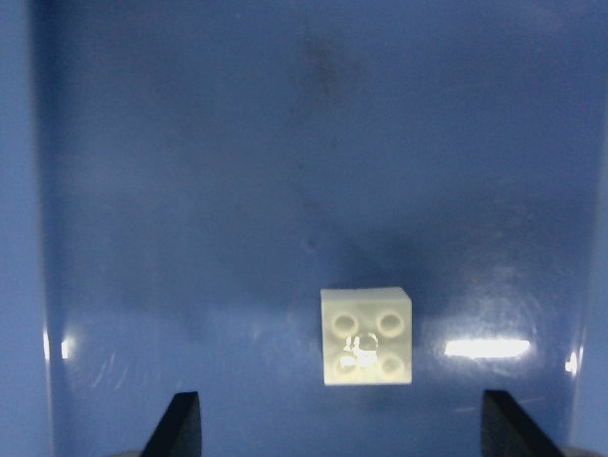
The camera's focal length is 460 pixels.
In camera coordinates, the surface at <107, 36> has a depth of 18.7 centimeters.
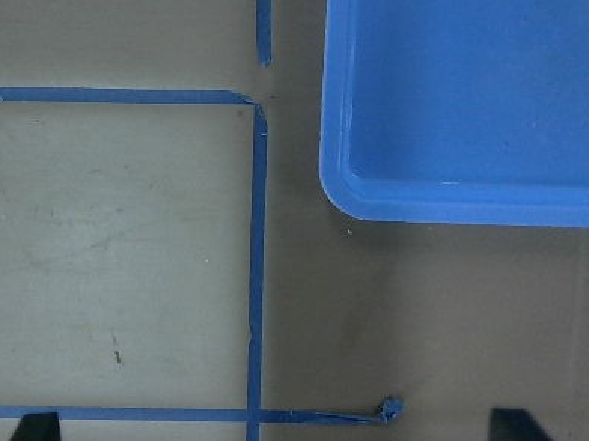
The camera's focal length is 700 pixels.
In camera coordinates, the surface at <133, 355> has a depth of 52.3 centimeters.
